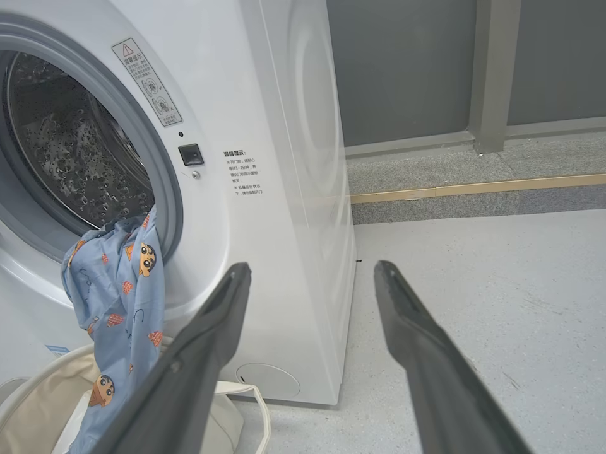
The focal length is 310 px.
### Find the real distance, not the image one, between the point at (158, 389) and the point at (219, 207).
30.9 cm

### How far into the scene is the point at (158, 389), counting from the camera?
6.3 cm

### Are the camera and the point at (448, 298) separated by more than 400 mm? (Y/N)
Y

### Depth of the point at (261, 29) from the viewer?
27.6 cm

